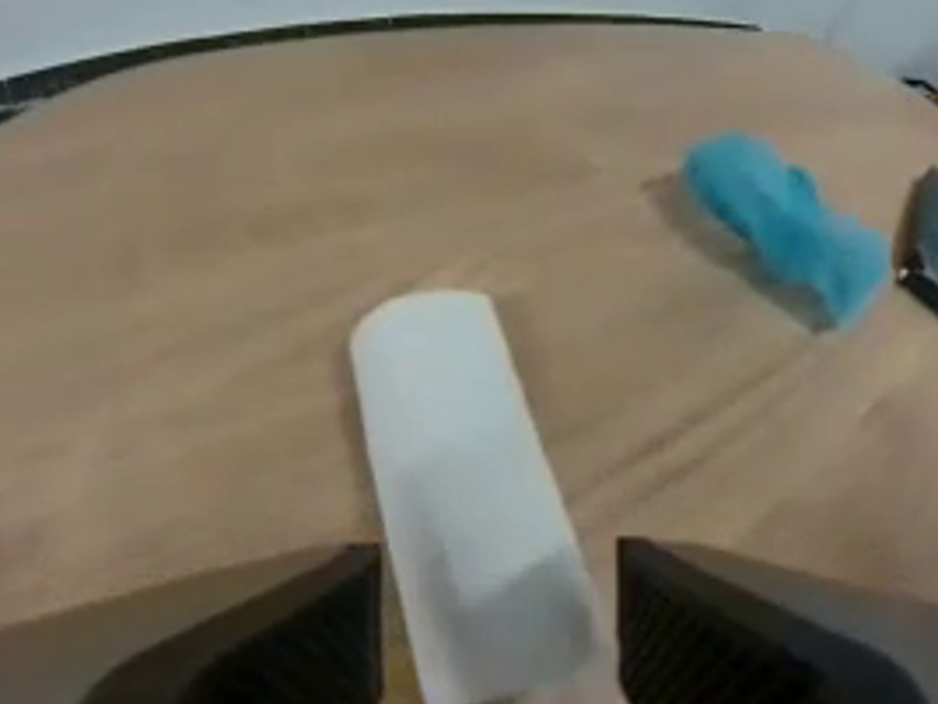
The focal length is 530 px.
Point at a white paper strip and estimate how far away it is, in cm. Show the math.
Pixel: (442, 436)
Edges: (379, 518), (551, 471)
Span in the image = √((551 − 379)² + (518 − 471)²) = 178 px
Actual span ≈ 4.5 cm
Depth = focal length × actual span / span in the image = 530 × 4.5 / 178 = 13.4 cm
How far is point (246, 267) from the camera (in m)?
0.180
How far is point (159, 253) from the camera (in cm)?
17.6
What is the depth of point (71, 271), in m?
0.163
